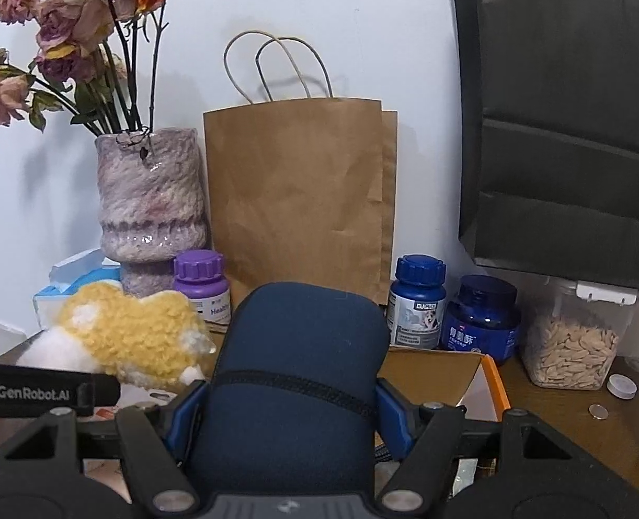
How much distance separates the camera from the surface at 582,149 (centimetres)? 27.3
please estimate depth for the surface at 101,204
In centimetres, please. 38.9
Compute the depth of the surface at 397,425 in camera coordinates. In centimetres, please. 10.2
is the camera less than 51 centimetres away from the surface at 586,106 Yes
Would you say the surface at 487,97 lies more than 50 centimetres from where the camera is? No
